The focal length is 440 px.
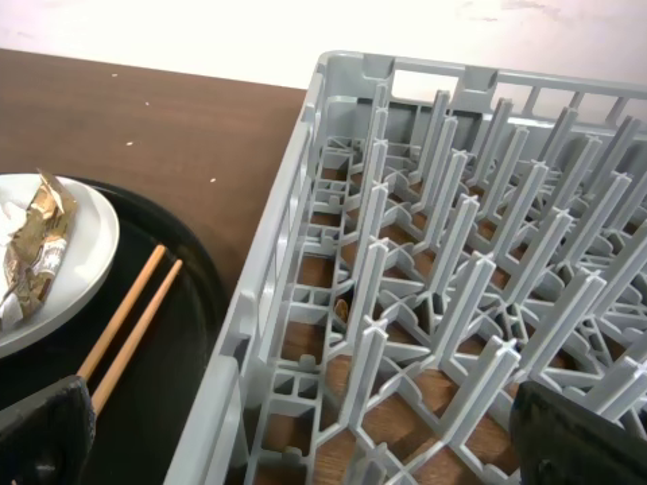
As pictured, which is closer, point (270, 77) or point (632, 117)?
point (632, 117)

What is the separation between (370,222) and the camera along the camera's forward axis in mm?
304

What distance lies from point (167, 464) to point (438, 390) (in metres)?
0.158

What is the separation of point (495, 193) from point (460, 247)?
5.11 inches

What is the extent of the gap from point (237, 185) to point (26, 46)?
463mm

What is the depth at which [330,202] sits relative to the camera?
1.279 feet

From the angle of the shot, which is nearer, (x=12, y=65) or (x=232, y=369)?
(x=232, y=369)

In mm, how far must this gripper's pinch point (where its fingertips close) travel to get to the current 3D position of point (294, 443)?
153

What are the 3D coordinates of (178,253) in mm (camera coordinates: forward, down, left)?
(321, 9, 108)

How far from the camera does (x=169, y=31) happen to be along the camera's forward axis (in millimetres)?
582

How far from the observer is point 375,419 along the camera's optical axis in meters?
0.247

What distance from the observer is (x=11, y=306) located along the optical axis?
0.256 meters

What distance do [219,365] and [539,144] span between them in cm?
38.9

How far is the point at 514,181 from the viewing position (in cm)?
43.3

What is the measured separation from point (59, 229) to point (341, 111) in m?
0.284

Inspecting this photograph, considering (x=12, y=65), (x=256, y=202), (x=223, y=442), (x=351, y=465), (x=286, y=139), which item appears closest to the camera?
(x=223, y=442)

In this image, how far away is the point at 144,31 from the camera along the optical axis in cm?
58.5

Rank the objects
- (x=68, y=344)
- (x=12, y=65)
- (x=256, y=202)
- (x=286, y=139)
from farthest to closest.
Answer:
(x=12, y=65) → (x=286, y=139) → (x=256, y=202) → (x=68, y=344)

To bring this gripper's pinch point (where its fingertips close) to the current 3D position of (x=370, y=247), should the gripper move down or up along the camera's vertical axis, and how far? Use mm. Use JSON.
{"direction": "up", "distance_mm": 32}

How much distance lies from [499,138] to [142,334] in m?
0.350

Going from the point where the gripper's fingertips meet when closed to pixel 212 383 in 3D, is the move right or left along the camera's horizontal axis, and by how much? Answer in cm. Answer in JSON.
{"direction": "left", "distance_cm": 3.3}

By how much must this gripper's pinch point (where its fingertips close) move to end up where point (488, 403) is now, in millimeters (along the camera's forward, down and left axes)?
(121, 43, -85)

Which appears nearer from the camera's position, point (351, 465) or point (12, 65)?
point (351, 465)

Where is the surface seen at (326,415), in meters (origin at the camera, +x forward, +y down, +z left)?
(0.243, 0.096, -0.002)

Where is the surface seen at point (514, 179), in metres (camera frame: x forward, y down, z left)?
(0.432, -0.061, -0.184)

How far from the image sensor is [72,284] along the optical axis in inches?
11.52

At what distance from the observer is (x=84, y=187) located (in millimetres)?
345
